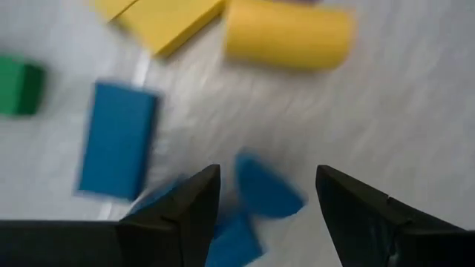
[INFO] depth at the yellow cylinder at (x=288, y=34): 4.4 inches.
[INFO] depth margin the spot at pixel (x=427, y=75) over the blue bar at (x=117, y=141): 1.2 inches.
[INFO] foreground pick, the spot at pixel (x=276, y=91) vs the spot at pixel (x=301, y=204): The spot at pixel (x=301, y=204).
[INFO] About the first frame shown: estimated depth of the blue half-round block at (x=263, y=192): 4.5 inches.
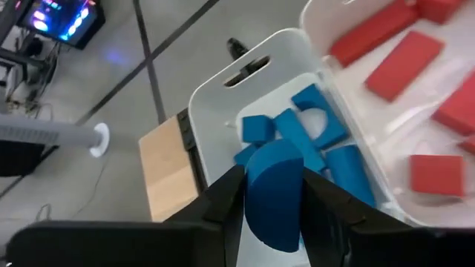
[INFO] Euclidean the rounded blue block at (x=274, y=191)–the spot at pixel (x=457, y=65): 9.0 inches.
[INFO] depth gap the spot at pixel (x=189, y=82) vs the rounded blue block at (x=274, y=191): 60.0 inches.
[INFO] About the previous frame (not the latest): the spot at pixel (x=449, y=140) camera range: 6.2 inches.
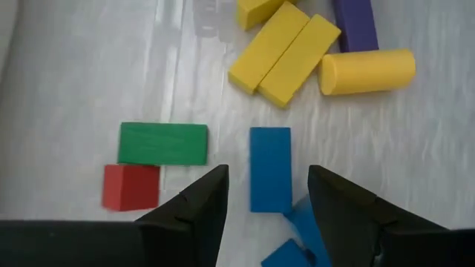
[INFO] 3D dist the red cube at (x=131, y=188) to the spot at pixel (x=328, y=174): 5.1 inches.
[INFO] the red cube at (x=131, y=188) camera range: 6.4 inches.
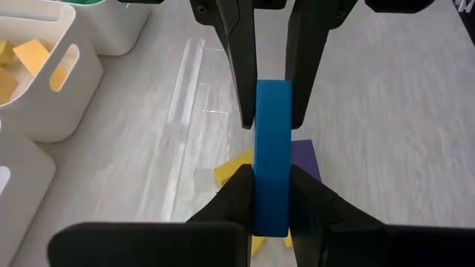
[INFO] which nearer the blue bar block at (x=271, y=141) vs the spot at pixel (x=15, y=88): The blue bar block at (x=271, y=141).
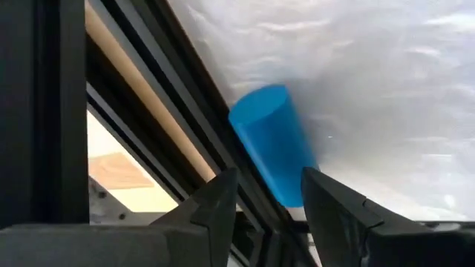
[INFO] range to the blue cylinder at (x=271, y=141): 4.0 inches.
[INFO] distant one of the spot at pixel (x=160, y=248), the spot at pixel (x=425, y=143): The spot at pixel (x=425, y=143).
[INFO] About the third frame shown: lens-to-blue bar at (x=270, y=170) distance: 6.6 inches.
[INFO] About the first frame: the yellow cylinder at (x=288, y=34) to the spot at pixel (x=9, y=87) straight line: 5.3 inches.
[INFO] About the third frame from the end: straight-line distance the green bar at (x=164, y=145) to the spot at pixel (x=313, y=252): 4.8 inches.
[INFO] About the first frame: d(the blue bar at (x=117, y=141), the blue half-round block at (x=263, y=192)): 3.1 inches.
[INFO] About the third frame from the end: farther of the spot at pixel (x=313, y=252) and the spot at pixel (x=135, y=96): The spot at pixel (x=135, y=96).
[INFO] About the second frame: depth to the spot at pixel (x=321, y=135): 9.1 inches.
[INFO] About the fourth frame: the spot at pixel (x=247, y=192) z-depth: 3.1 inches.
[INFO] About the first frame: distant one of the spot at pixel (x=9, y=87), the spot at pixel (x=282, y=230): The spot at pixel (x=282, y=230).
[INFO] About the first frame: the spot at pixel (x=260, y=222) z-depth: 5.9 inches.
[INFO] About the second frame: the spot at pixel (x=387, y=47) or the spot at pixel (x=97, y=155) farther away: The spot at pixel (x=97, y=155).
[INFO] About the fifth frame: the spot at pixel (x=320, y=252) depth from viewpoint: 3.3 inches.
